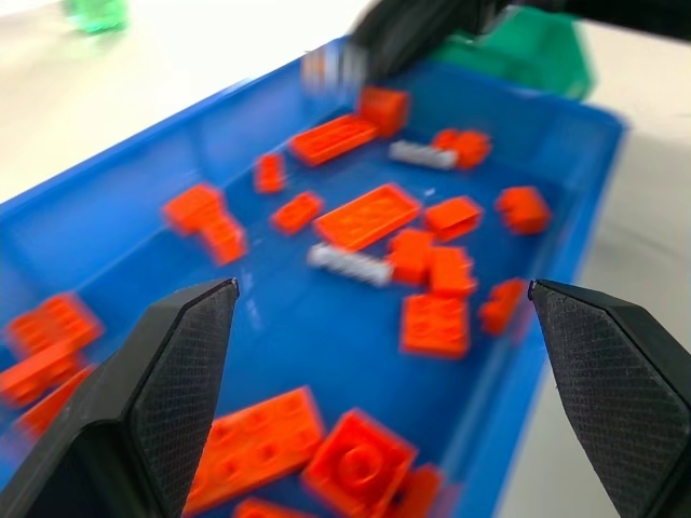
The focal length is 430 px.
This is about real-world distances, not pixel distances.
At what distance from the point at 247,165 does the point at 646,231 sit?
28.8 cm

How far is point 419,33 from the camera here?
203mm

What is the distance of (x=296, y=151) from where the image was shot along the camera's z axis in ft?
1.03

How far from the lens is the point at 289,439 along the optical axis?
0.17 m

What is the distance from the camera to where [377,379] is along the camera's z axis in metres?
0.20

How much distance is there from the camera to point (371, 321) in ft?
0.74

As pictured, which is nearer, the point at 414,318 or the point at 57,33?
the point at 414,318

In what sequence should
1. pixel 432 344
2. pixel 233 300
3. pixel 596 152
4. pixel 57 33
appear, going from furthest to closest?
pixel 57 33 → pixel 596 152 → pixel 432 344 → pixel 233 300

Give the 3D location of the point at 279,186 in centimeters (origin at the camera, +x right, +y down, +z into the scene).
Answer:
(-4.5, -5.2, 28.7)

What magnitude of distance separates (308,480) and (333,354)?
0.07 m

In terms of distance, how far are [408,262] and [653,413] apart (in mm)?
178

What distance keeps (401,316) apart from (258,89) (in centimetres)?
18.2

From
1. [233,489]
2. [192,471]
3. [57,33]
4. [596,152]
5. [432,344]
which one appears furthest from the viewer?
[57,33]

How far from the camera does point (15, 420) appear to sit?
6.92 inches

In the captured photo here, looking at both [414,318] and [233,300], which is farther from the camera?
[414,318]

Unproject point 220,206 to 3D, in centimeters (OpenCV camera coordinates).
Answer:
(-7.7, -3.5, 26.3)

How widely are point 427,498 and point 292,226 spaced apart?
165mm

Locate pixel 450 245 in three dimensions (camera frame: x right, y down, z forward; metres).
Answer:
(0.066, -0.011, 0.265)

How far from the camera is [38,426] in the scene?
164 mm

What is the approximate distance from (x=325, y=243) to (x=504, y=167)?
0.530 ft

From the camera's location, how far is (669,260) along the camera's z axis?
0.919 feet

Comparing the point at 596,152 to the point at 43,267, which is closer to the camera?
the point at 43,267

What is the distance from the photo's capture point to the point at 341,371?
8.13 inches
